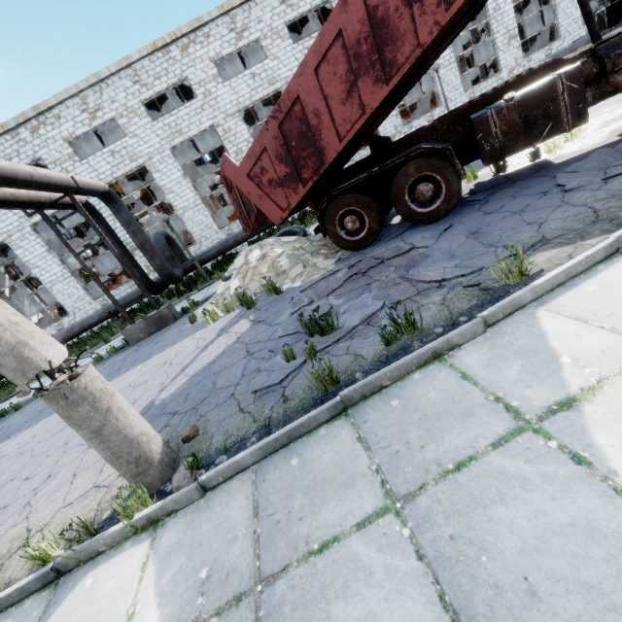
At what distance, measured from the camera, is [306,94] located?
5609 mm

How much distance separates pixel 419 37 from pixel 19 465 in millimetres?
10116

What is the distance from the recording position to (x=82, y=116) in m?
16.6

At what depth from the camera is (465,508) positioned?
69.3 inches

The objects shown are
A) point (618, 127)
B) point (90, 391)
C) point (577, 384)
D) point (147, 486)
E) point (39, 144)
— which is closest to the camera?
point (577, 384)

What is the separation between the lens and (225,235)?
1978 cm

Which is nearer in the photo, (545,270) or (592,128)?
(545,270)

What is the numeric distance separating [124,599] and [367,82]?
704 cm

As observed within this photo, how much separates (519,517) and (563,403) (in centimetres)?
82

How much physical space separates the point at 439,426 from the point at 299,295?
14.9 feet

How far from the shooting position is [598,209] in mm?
3791

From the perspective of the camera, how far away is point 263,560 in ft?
6.77

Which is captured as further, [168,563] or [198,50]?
[198,50]

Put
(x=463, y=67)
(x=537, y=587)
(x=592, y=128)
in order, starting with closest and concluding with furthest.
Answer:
(x=537, y=587) < (x=592, y=128) < (x=463, y=67)

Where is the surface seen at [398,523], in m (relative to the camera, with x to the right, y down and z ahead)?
(0.53, 1.27, 1.86)

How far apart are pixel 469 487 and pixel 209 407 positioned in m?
3.34

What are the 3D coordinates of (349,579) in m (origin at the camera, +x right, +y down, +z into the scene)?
(0.21, 1.50, 1.74)

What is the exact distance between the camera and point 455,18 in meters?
5.16

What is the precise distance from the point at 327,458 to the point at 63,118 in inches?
880

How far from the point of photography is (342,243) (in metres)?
7.10

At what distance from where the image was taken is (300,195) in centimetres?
664

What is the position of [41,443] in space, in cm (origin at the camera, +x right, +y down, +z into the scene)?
(-552, 272, 637)
